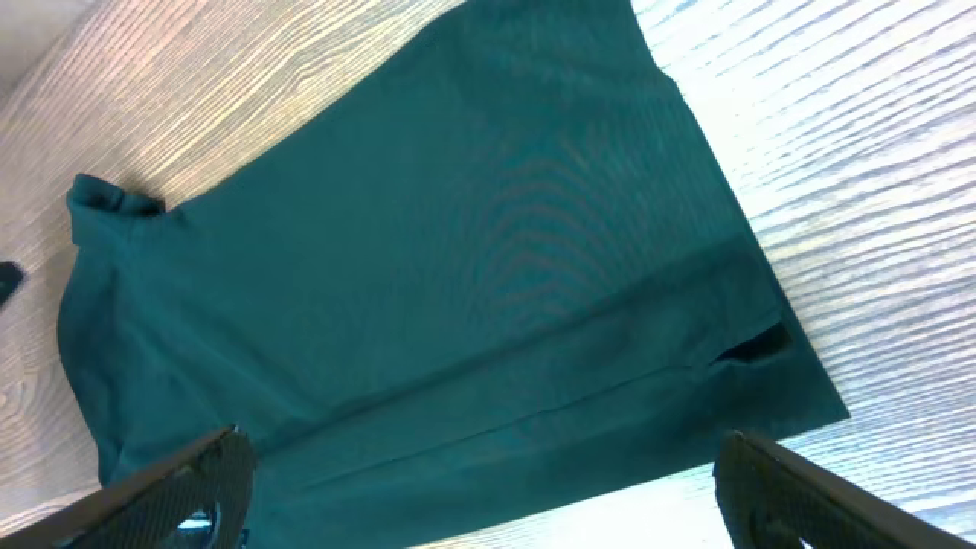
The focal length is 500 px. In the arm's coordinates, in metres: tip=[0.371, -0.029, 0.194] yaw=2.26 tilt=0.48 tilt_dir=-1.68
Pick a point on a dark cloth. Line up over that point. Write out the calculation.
Dark cloth: pixel (462, 298)
Where the gripper would land: (605, 302)
Error right in the picture ≈ -0.089 m
Error up in the picture ≈ -0.002 m
Picture right, in the arm's axes = (cos(yaw), sin(yaw)) = (cos(2.26), sin(2.26)) = (-0.636, 0.772)
Picture up, in the arm's axes = (-sin(yaw), cos(yaw)) = (-0.772, -0.636)
Move = error right × picture right + error up × picture up = -0.089 × (-0.636, 0.772) + (-0.002) × (-0.772, -0.636) = (0.058, -0.067) m
New position = tip + move = (0.371, -0.029) + (0.058, -0.067) = (0.429, -0.096) m
Length of the move = √(0.058² + (-0.067)²) = 0.089 m
Already lined up (within 0.02 m)? 0.089 ≥ 0.02, so no
